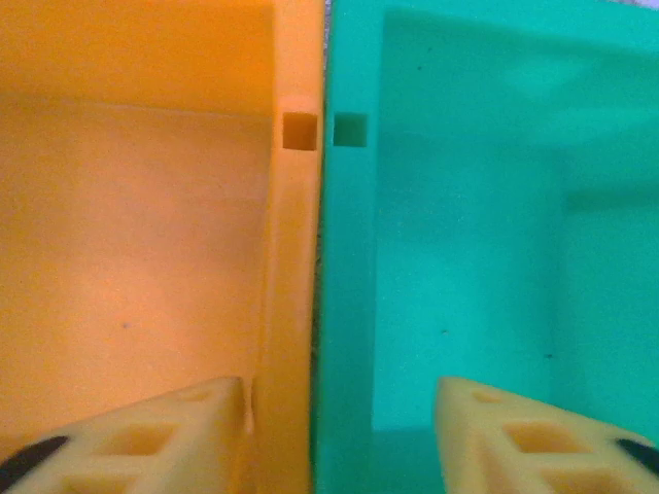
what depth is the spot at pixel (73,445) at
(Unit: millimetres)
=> I'd say 61 mm.
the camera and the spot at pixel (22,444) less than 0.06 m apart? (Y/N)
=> N.
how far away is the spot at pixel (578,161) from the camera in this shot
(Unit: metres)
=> I'd say 0.159 m.
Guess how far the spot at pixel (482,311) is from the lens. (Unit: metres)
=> Looks like 0.164 m.
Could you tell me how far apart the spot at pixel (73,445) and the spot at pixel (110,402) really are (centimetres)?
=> approx 9.6 cm
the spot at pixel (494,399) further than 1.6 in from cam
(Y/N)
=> Y.
